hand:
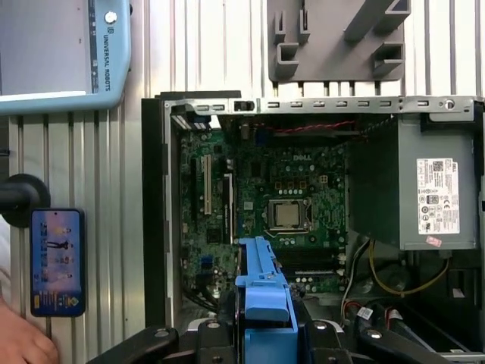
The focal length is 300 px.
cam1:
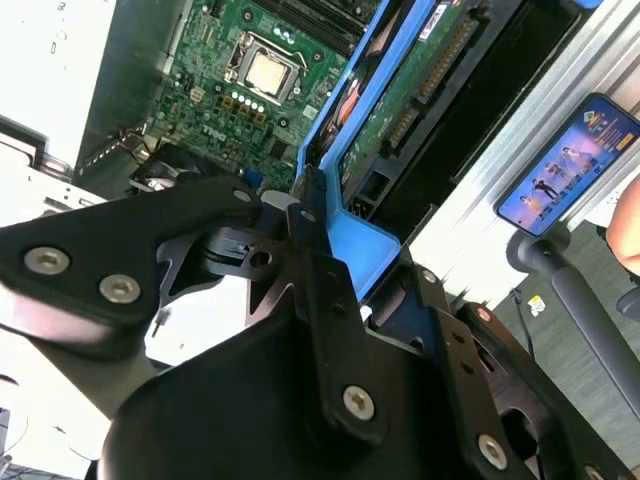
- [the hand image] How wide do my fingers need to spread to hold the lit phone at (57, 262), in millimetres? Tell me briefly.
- 82 mm, roughly.
